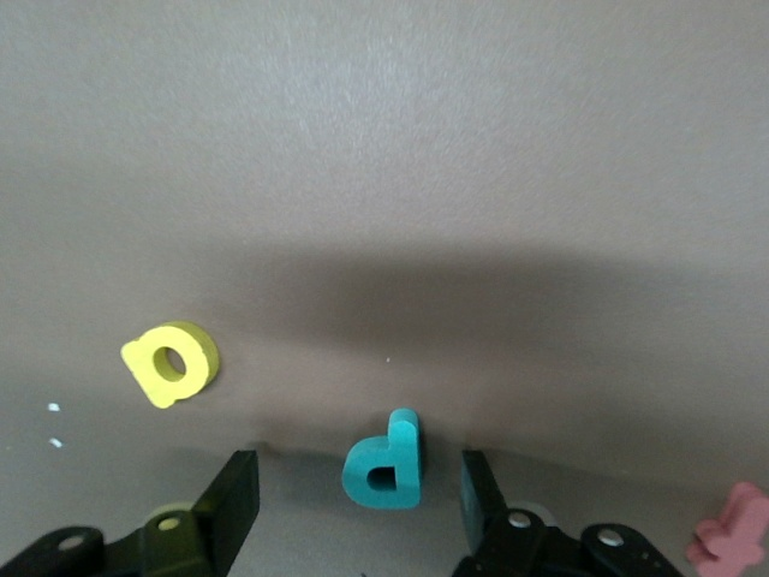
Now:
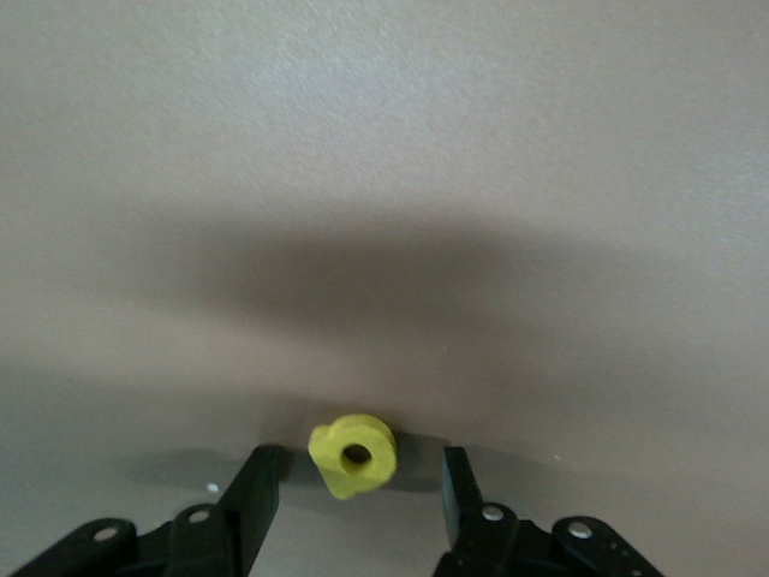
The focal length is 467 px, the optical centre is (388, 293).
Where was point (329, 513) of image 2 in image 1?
[170, 431]
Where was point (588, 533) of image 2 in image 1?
on the gripper
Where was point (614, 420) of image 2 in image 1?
[443, 313]
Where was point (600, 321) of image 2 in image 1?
[403, 202]
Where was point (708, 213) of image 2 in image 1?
[496, 69]
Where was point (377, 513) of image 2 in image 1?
[217, 430]
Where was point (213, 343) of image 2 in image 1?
[33, 257]
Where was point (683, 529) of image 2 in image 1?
[548, 439]
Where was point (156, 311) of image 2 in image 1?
out of view
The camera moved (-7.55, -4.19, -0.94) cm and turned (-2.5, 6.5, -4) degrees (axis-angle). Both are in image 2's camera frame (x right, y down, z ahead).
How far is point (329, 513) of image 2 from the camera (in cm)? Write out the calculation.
Match in image 1: (170, 431)
Lens distortion: small
Corrected for the turn = (170, 431) rotated by (2.5, -6.5, 4) degrees = (96, 399)
Disparity in x = 96 - 329 = -233 px
Pixels from centre = 96 - 388 = -292 px
Depth = (focal length * move right - pixels from centre * move ahead) / disparity = (467 * (-7.55) - (-292) * (-0.94)) / (-233) = (-3525.85 - 274.48) / (-233) = -3800.33 / (-233) = 16.3 cm
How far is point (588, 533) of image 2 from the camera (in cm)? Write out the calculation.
Match in image 1: it moves with the camera, so can't triangulate
Depth by eye: about 10.3 cm
